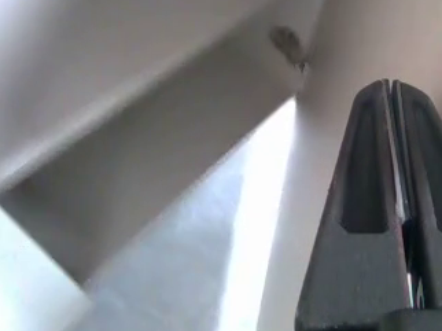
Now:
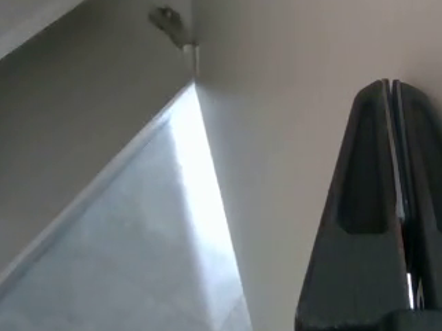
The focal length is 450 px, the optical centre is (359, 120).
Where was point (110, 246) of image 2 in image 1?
[201, 246]
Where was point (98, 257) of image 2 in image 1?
[190, 254]
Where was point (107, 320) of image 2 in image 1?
[194, 316]
